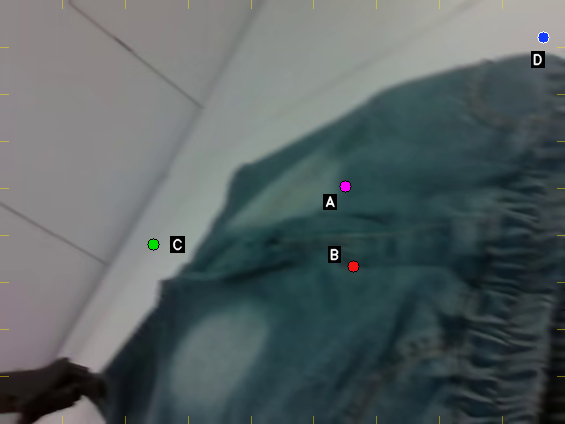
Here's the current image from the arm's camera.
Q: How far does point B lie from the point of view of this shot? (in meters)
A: 0.374 m
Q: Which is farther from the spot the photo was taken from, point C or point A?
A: Point C
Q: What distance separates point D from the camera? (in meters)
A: 0.382 m
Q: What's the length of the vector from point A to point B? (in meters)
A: 0.089 m
